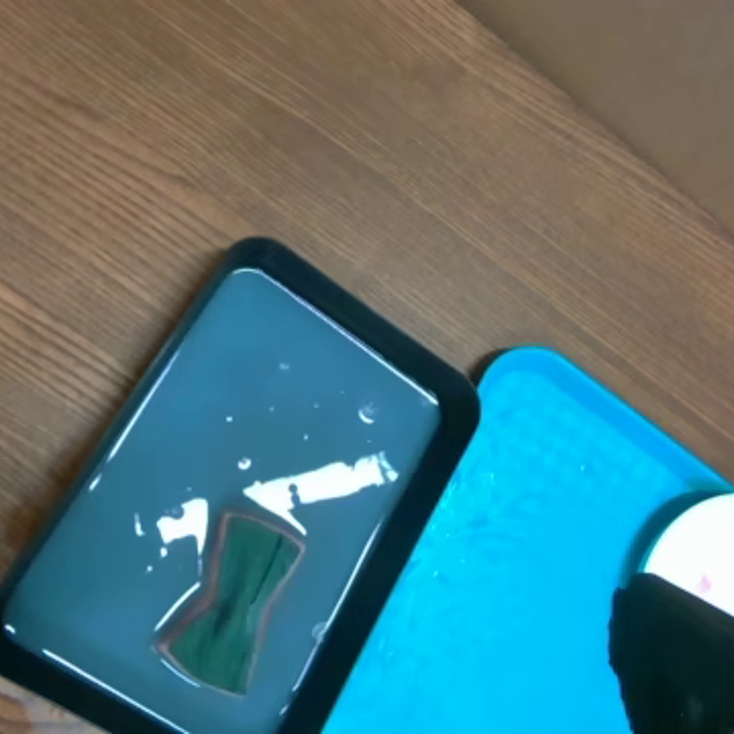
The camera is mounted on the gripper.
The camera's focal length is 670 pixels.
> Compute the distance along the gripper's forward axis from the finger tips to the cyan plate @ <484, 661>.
About 230 mm.
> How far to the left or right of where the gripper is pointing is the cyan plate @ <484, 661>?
122 mm to the right.
